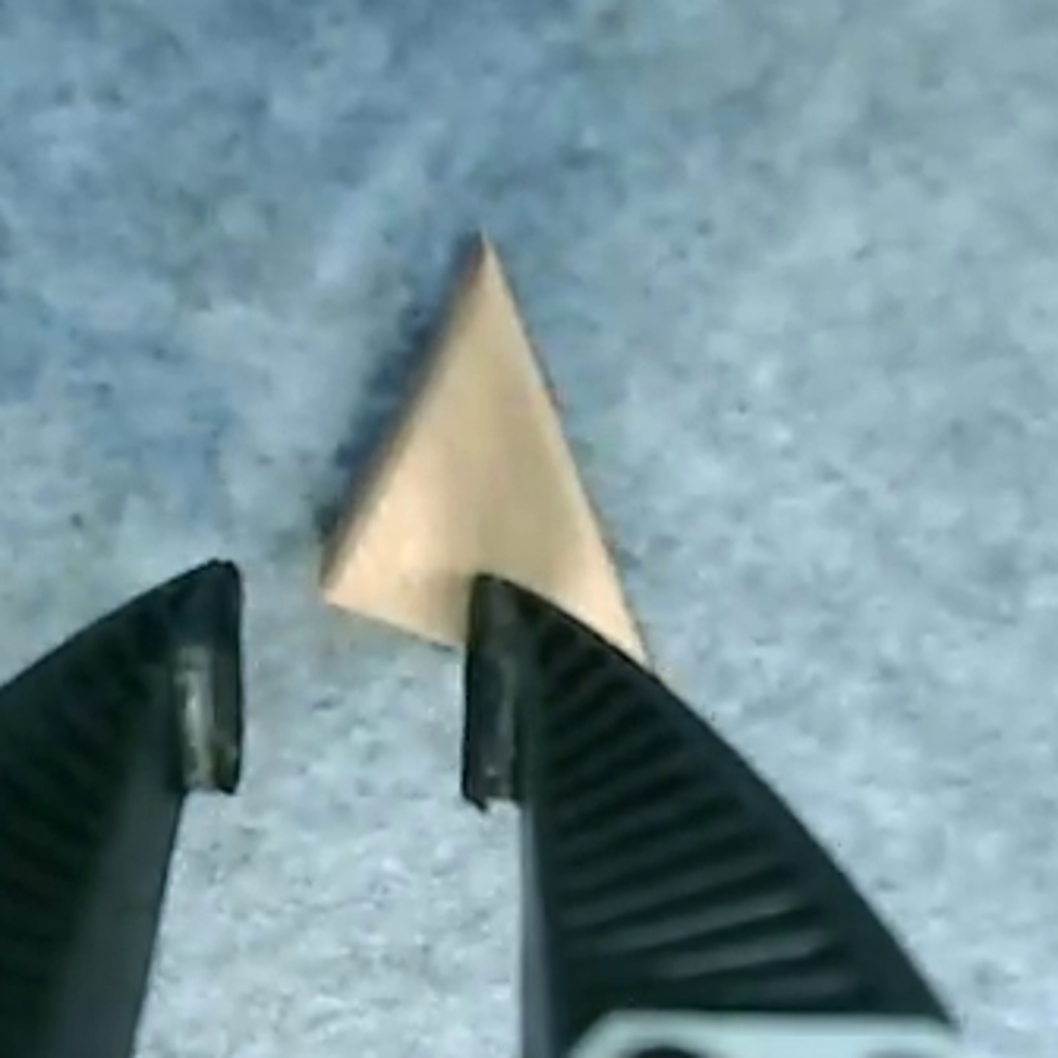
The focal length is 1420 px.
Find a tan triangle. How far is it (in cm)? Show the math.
Position in the image: (473, 467)
Opposite edges: (328, 535), (567, 446)
Size in the image = sqrt((567 - 328)^2 + (535 - 446)^2) = 255 px
Real size ≈ 2.3 cm
Depth = focal length * real size / size in the image = 1420 * 2.3 / 255 = 12.8 cm
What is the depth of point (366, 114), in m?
0.11
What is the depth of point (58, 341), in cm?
12.0
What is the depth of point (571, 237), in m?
0.11
